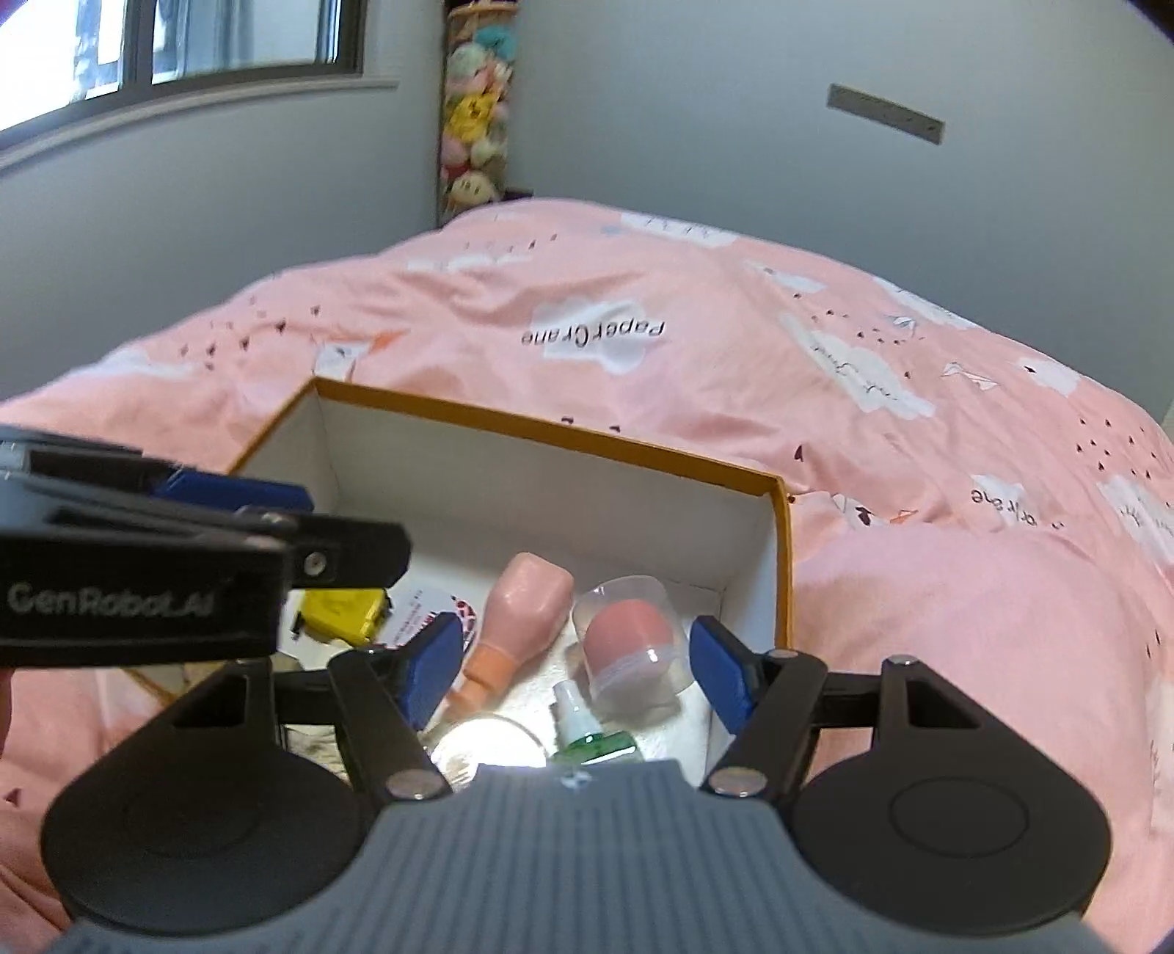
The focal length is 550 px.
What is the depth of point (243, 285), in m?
1.280
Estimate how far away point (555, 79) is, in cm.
163.5
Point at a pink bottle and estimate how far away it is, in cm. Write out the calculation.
Location: (527, 604)
Edge pixels: (481, 625), (540, 653)
Size in the image = √((540 − 481)² + (653 − 625)²) = 65 px
Real size ≈ 3.7 cm
Distance = focal length × real size ÷ size in the image = 550 × 3.7 ÷ 65 = 31.3 cm
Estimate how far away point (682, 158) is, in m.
1.691
